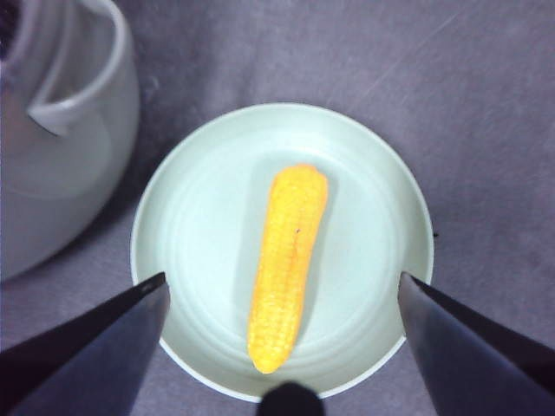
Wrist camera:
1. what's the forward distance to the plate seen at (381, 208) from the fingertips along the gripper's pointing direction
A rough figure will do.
approximately 15 cm
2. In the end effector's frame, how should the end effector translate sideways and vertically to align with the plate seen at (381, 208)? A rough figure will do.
7 cm to the right; 3 cm down
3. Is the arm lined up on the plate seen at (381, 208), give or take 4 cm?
no
